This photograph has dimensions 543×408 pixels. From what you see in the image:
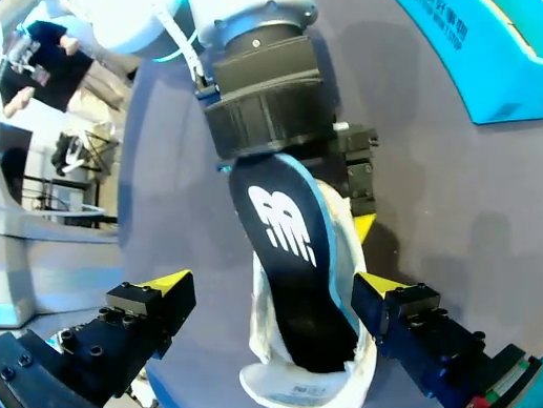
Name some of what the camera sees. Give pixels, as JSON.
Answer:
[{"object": "insole", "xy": [310, 299]}]

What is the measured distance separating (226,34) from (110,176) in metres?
2.332

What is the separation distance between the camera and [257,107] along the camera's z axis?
0.093m

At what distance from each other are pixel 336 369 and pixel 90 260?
0.758 meters

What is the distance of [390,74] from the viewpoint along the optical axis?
222 mm

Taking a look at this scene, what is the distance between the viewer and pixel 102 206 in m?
1.828

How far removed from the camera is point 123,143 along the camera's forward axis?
0.422m

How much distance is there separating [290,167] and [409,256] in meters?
0.182

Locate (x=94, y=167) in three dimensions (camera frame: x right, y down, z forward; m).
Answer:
(-1.941, -0.369, 1.819)

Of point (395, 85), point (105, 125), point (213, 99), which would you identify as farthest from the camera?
point (105, 125)

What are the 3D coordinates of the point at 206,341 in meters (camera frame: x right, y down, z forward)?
(-0.100, 0.212, 0.283)

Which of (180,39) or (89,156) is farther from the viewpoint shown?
(89,156)

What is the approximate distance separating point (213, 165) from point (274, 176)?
0.213 meters

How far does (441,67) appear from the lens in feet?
0.628

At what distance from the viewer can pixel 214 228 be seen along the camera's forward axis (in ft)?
0.964

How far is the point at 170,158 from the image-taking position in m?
0.345

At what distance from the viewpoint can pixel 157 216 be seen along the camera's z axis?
343 mm

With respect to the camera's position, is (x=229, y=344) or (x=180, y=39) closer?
(x=180, y=39)
